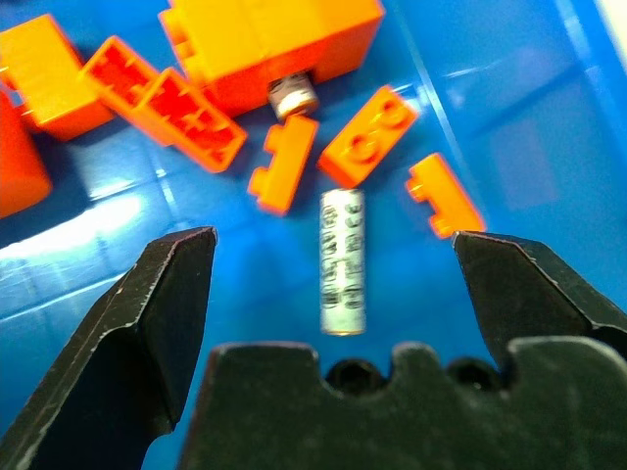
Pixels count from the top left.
camera to the battery @ (343, 261) distance pls

12.7 cm

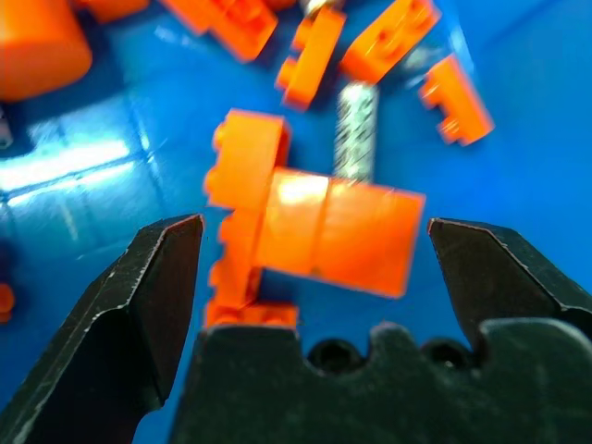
camera to the orange brick @ (328, 237) distance pls

11.0 cm

